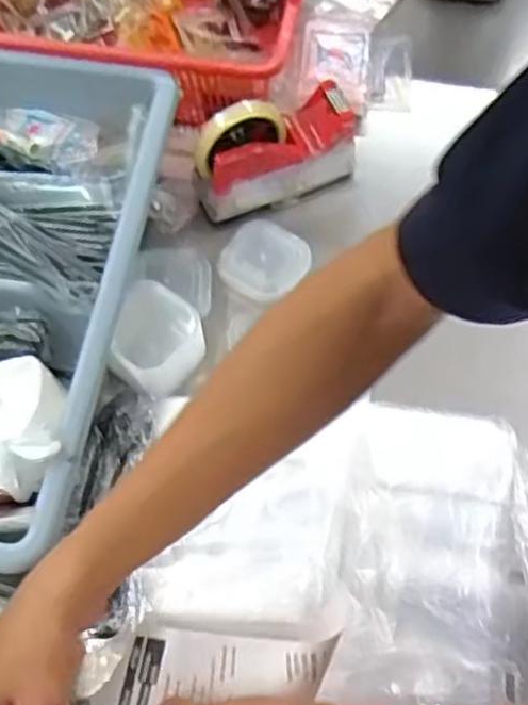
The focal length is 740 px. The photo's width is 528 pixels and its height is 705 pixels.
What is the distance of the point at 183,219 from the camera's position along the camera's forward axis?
2.579 feet

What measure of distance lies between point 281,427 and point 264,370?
3.8 centimetres

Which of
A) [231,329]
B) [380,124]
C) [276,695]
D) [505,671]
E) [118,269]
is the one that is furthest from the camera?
[380,124]

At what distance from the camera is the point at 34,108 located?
2.722ft

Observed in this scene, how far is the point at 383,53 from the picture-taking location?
2.953 ft

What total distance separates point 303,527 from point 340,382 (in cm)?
21.7

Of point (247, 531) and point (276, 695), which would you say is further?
point (247, 531)

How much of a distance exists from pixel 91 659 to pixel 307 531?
20.4 centimetres

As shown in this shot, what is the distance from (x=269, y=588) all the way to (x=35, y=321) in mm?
322

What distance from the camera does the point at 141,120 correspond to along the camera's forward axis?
2.511 ft

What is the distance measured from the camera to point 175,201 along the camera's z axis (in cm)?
78.3

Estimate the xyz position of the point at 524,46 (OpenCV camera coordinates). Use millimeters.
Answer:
(315, -359, 966)

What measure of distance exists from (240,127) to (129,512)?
44.7 centimetres

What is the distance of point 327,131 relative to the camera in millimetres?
776

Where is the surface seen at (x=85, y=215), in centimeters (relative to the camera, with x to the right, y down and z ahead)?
(-17.0, -12.4, 74.2)

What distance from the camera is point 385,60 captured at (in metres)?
0.897

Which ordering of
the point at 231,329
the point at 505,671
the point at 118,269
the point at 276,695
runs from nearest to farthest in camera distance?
the point at 276,695, the point at 505,671, the point at 118,269, the point at 231,329

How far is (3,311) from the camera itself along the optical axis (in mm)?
689

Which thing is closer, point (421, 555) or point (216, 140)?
point (421, 555)

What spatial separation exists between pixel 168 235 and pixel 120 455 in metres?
0.261

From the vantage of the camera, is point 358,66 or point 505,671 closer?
point 505,671

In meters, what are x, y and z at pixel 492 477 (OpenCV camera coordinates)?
(0.202, 0.114, 0.647)

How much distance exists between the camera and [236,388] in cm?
41.1
